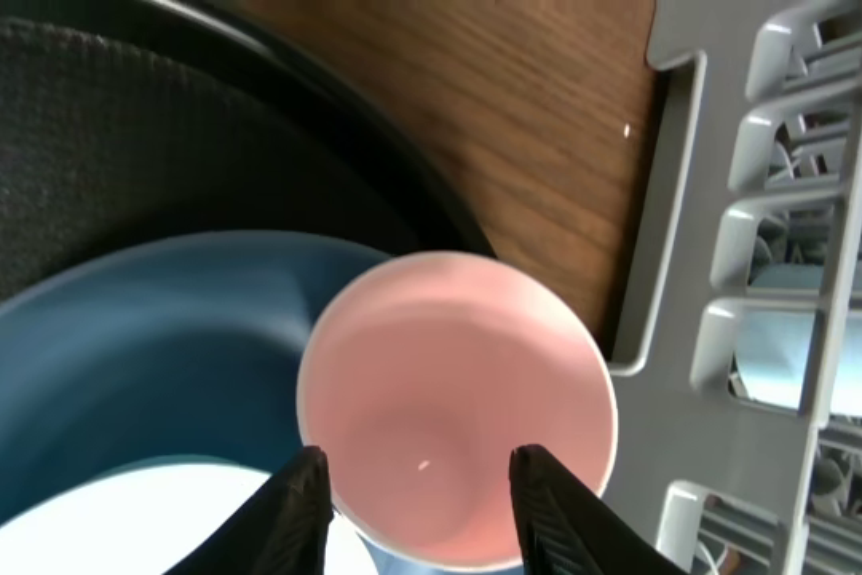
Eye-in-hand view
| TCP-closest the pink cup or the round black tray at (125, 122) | the pink cup |
